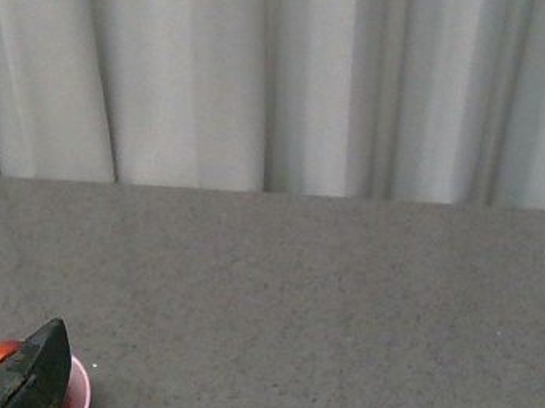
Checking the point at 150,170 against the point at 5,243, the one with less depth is the point at 5,243.
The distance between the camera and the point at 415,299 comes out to 57 centimetres.
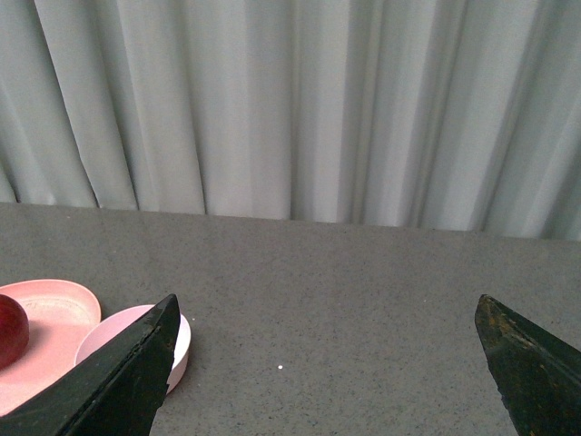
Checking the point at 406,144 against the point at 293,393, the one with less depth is the point at 293,393.
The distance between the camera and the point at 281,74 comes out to 59 centimetres.
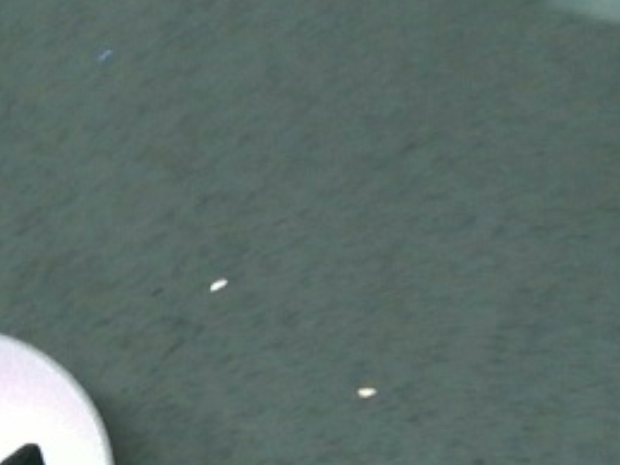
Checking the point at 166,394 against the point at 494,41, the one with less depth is the point at 166,394.
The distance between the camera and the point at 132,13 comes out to 51 centimetres.
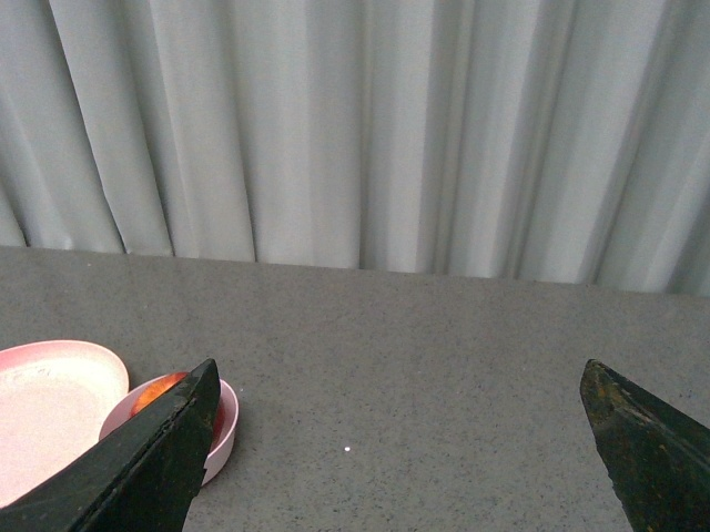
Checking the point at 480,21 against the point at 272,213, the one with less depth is the point at 480,21.
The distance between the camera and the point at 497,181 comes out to 64 centimetres.
